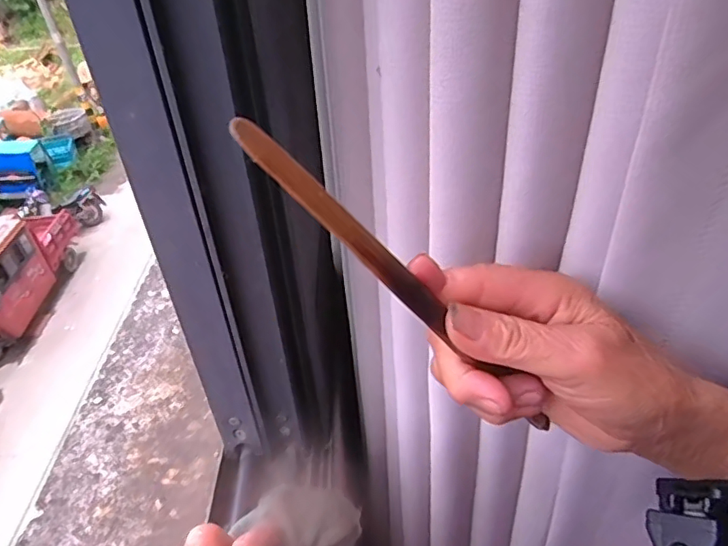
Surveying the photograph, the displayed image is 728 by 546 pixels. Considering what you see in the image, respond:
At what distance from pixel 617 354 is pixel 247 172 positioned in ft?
0.562

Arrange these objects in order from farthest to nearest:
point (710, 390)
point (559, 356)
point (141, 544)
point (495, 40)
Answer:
point (141, 544)
point (710, 390)
point (559, 356)
point (495, 40)

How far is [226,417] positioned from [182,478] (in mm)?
68

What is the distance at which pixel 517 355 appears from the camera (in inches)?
8.20

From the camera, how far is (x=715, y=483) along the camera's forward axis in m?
0.256

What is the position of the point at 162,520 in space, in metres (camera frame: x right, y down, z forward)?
(-0.135, 0.165, 0.351)

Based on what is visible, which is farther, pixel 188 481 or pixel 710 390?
pixel 188 481

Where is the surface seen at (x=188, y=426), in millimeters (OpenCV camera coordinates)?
(-136, 119, 408)

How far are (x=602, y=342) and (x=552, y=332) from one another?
20mm

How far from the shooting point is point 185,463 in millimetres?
382

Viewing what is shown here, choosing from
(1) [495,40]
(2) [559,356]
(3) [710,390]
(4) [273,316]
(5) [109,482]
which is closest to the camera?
(1) [495,40]

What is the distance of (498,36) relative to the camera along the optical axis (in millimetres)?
182

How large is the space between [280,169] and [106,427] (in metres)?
0.350

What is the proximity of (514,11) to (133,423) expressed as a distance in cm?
39.1

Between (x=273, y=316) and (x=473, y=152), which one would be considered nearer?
(x=473, y=152)

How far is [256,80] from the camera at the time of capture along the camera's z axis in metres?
0.220

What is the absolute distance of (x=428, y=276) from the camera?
0.201m

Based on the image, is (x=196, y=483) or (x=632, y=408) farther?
(x=196, y=483)

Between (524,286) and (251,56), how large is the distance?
0.147 metres

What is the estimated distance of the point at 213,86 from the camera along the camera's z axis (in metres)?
0.208

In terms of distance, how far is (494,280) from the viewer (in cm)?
21.5

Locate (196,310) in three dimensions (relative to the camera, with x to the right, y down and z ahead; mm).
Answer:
(-90, 20, 283)

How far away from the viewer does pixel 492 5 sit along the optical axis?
17.6 cm
